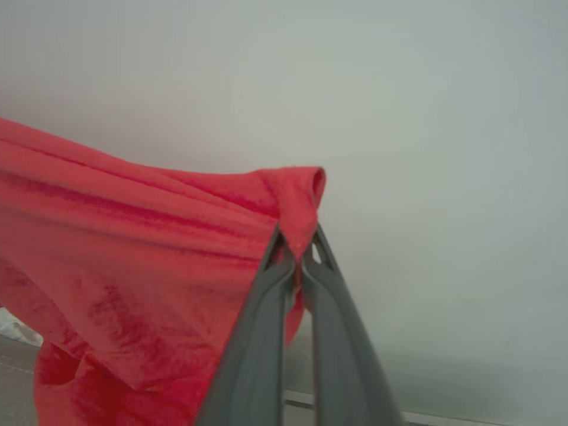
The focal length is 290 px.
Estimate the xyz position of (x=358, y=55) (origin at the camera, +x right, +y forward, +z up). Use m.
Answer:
(0.039, 0.150, 0.084)

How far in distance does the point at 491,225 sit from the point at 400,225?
0.065 metres

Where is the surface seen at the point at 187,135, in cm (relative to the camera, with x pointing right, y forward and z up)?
(-6.3, 19.2, 5.1)

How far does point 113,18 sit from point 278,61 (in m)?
0.093

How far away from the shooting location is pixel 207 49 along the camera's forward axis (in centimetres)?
16.0

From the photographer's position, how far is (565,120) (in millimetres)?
153

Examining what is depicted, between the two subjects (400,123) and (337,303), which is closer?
(337,303)

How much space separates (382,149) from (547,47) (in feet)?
0.311

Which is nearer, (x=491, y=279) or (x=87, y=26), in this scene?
(x=87, y=26)

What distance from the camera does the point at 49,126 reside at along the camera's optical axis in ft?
0.665

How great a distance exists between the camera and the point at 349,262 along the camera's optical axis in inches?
9.44

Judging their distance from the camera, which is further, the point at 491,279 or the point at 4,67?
the point at 491,279

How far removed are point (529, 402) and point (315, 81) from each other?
0.461 meters

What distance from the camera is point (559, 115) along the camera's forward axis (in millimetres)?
152

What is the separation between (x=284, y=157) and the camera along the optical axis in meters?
0.192

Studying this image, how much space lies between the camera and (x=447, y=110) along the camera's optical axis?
160 mm

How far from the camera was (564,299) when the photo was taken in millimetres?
234

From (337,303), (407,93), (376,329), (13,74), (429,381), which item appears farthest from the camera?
(429,381)

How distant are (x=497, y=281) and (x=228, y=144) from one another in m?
0.241

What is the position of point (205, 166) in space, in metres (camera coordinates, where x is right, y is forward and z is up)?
(-0.055, 0.204, 0.033)

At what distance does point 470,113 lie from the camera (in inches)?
6.26

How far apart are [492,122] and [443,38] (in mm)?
57

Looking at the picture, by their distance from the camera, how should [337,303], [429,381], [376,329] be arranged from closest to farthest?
1. [337,303]
2. [376,329]
3. [429,381]
